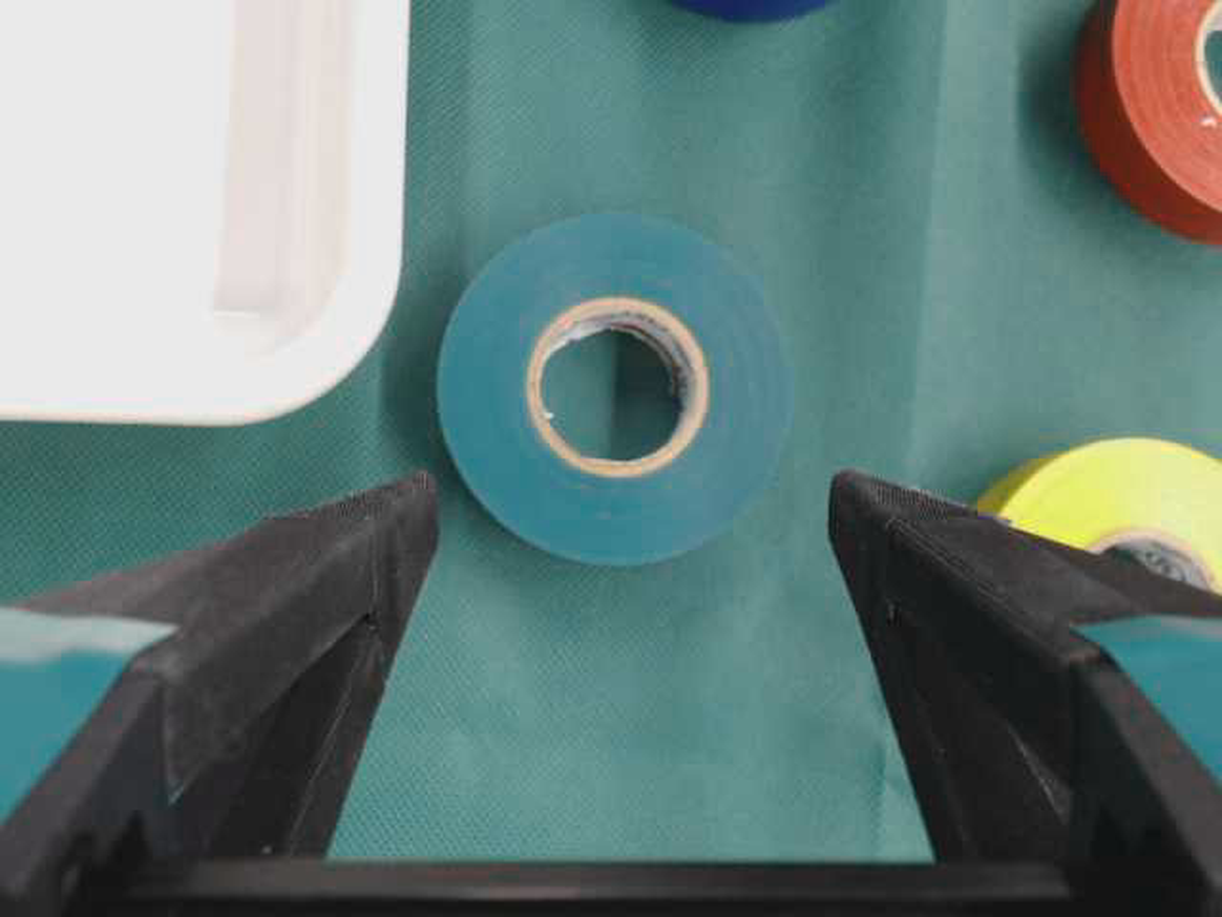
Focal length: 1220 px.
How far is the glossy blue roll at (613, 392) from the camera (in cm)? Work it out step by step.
Actual size ≈ 7.1 cm
Opposite edges: (565, 223), (661, 559)
Apparent size = √((661 - 565)² + (559 - 223)²) = 349 px
Depth = focal length × actual size / apparent size = 1220 × 7.1 / 349 = 24.8 cm
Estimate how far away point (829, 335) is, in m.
0.271
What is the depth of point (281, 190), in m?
0.258
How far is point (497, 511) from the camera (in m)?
0.242
